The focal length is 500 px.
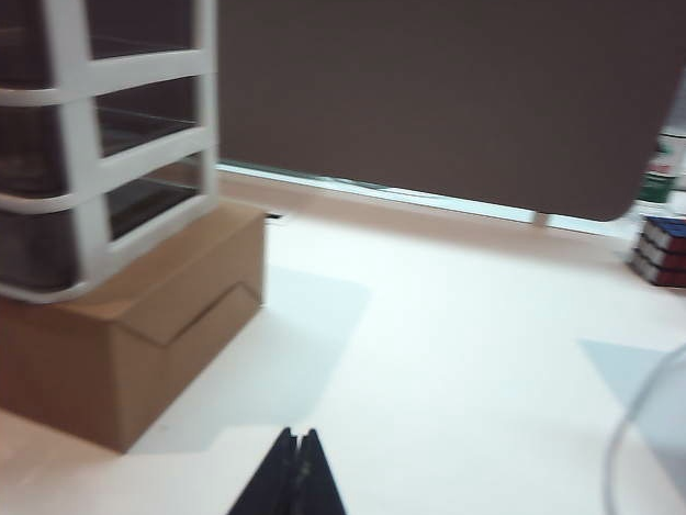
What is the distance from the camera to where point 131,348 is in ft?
0.889

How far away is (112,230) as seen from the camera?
0.950 ft

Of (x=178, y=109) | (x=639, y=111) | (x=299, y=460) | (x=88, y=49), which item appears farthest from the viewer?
(x=639, y=111)

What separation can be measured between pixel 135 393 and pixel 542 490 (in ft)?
0.802

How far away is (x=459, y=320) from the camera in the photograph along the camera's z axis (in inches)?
17.81

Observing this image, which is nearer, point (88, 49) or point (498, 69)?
point (88, 49)

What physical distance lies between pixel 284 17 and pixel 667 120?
18.82 inches

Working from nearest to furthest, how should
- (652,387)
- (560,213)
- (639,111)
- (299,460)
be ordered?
(299,460)
(652,387)
(639,111)
(560,213)

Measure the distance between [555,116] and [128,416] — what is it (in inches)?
22.13

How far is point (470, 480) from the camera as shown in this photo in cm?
29.9

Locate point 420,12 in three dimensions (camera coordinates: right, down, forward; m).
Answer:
(0.091, -0.287, 0.586)

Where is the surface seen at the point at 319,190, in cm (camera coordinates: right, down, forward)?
(-3.3, -9.7, 72.2)

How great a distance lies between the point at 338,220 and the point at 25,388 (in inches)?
15.72

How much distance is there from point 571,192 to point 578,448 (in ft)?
1.332

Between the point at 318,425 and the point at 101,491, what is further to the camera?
the point at 318,425

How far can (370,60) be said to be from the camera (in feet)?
2.045

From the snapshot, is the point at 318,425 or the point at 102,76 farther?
the point at 318,425

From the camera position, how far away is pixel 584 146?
616mm

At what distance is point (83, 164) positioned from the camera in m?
0.238

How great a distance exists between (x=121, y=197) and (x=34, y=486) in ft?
0.549

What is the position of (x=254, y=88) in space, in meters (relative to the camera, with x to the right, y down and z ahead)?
(-0.120, -0.228, 0.675)

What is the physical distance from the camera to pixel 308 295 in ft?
1.513

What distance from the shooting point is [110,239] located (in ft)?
0.935
